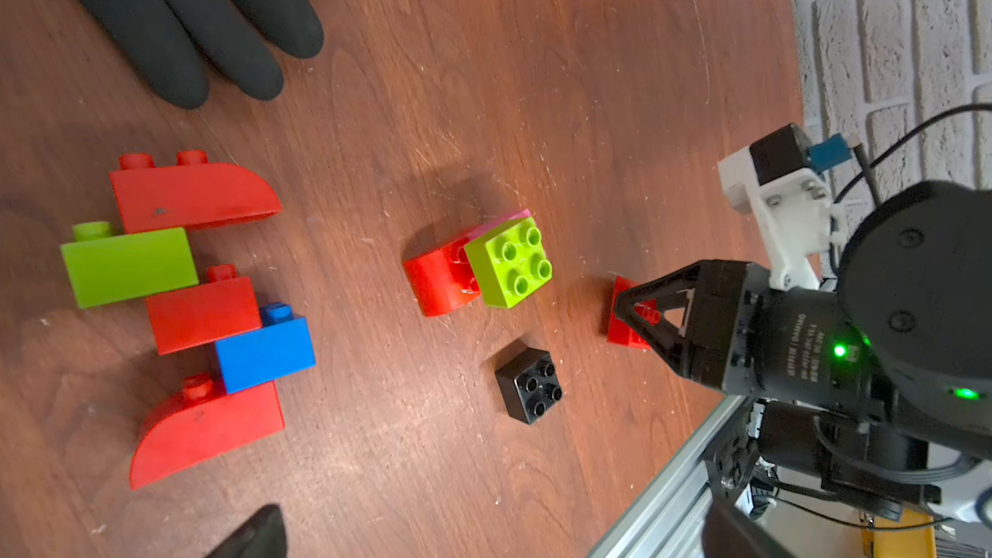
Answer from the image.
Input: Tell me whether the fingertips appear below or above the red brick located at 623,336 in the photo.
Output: below
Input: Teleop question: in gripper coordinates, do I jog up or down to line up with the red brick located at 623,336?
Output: down
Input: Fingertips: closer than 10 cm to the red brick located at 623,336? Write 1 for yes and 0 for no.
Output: 0
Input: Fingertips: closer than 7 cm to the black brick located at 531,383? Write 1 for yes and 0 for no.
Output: 0
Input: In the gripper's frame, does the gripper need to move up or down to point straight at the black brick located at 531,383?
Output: down
